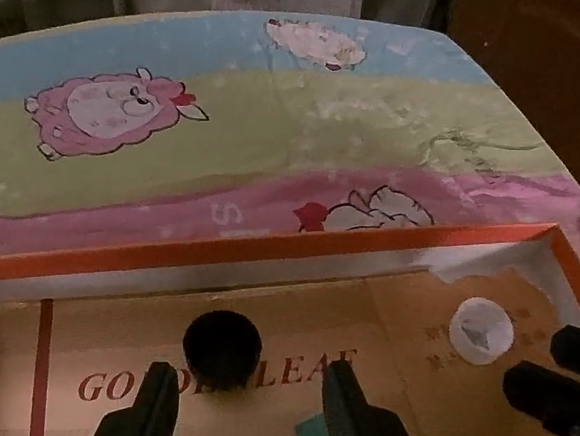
[INFO] the black round cap located at 221,342 z distance from camera: 16.7 cm
[INFO] the black round cap located at 221,342 est. width: 3.0 cm
